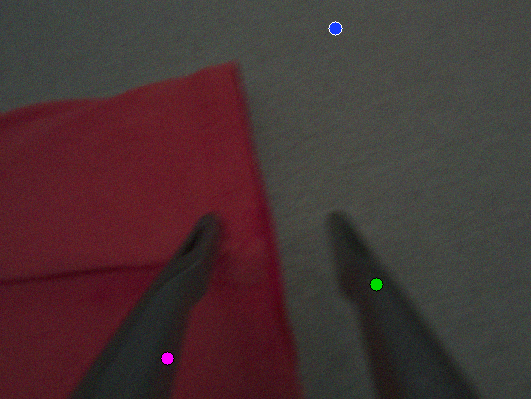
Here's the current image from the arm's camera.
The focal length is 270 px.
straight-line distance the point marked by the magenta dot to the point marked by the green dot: 6 centimeters
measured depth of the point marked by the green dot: 7 centimeters
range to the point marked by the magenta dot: 6 centimeters
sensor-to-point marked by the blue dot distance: 17 centimeters
